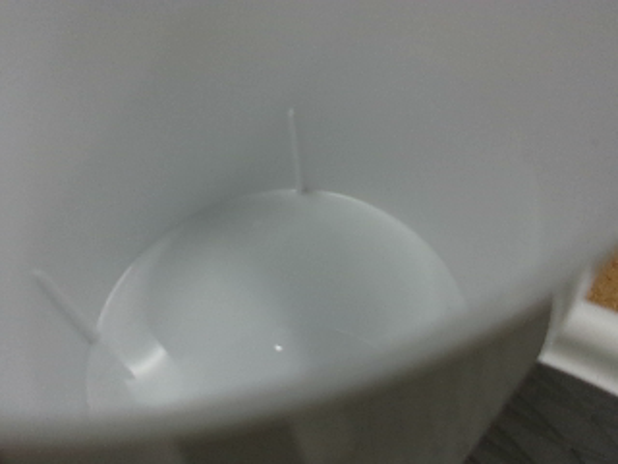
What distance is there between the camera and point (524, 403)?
0.463 ft

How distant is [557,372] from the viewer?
0.480ft

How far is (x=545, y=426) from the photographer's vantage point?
13.8cm

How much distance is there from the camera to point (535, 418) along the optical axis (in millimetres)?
139

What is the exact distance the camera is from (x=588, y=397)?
14.2 centimetres
